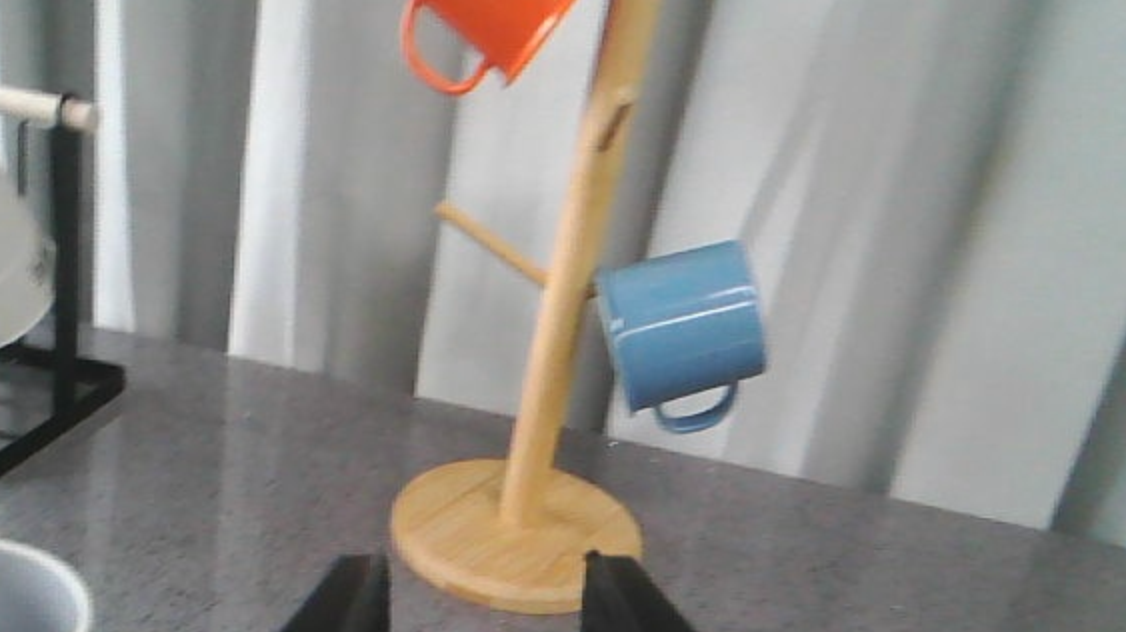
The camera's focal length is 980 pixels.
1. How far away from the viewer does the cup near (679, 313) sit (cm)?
It's roughly 44 cm from the lens.
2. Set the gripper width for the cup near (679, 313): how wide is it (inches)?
It's about 3 in across.
